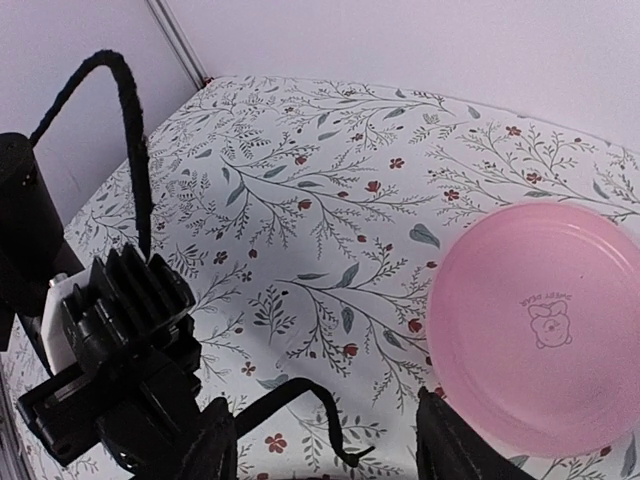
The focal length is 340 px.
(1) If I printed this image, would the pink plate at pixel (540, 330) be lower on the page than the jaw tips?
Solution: no
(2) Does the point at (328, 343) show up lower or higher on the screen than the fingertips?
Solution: higher
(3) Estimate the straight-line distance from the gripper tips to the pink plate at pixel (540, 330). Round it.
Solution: 20 centimetres
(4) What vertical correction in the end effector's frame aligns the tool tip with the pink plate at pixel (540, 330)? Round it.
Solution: down: 6 centimetres
